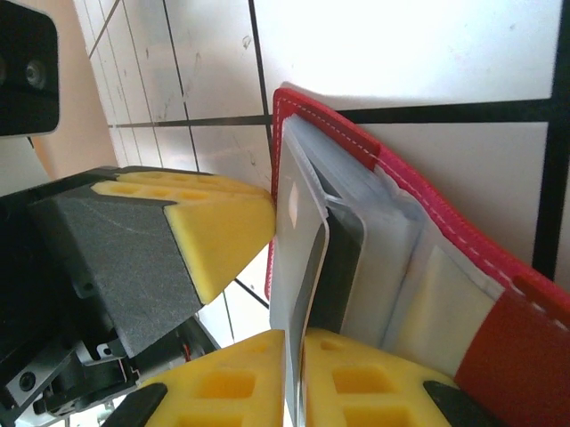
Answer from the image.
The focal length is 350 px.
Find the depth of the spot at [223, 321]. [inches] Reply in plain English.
The spot at [223, 321] sits 11.3 in from the camera.
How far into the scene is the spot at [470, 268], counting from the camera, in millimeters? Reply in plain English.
In camera coordinates, the spot at [470, 268] has a depth of 66 mm.
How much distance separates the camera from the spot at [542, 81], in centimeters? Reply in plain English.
The z-distance from the camera to the spot at [542, 81] is 5.9 cm.
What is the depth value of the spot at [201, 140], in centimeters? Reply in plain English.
The spot at [201, 140] sits 20.9 cm from the camera.
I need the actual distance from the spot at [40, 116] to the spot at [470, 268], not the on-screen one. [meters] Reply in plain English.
Going straight from the spot at [40, 116] to the spot at [470, 268] covers 0.152 m.
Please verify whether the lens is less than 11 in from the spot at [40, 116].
Yep.
